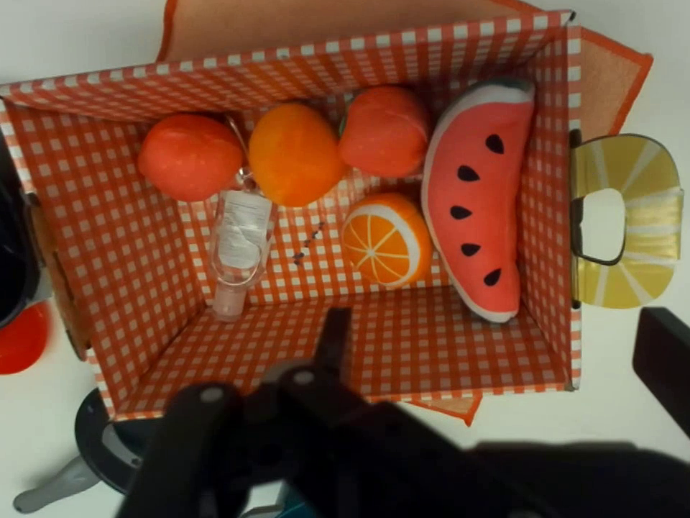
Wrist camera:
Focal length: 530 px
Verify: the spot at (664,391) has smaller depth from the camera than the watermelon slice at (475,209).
yes
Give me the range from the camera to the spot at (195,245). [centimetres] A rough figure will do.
36 centimetres
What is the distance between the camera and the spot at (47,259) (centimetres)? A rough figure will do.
26 centimetres
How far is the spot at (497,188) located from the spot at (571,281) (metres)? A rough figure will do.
0.06 metres
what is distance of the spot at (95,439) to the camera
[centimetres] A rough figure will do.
40 centimetres
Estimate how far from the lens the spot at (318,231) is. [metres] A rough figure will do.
0.35 metres
